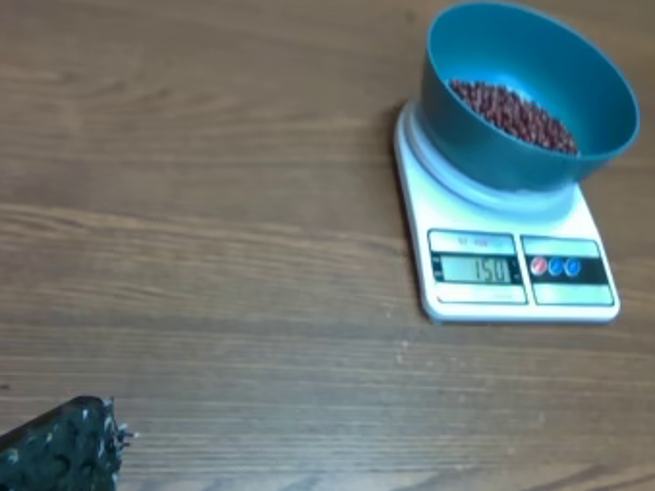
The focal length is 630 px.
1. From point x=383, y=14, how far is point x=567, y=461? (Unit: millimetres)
About 444 mm
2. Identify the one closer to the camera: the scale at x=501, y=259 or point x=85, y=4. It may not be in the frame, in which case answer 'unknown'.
The scale at x=501, y=259
